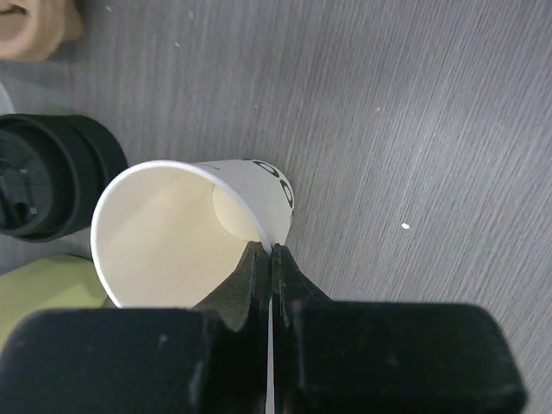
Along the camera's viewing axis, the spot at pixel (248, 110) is 23.8 centimetres out.
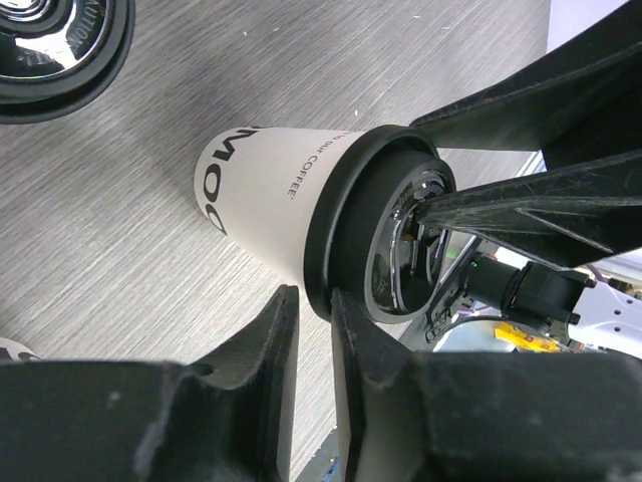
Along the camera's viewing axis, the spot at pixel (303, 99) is 25.4 centimetres out.
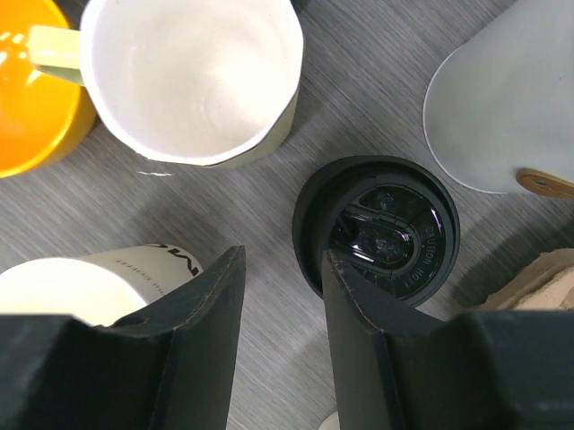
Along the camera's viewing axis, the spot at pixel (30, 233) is 25.0 centimetres out.
